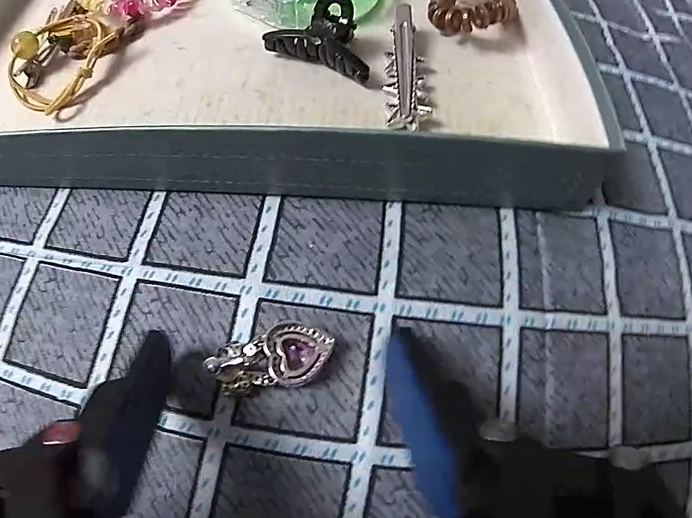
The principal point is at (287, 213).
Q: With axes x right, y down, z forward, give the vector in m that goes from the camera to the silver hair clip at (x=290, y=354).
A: 0.004, 0.036, 0.124
